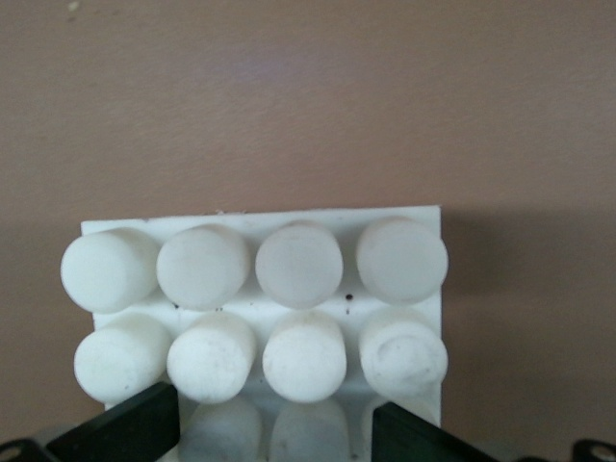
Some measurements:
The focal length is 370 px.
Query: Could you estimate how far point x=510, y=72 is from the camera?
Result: approximately 0.129 m
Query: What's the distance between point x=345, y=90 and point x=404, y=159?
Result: approximately 0.032 m
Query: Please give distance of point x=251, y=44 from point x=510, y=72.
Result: approximately 0.092 m
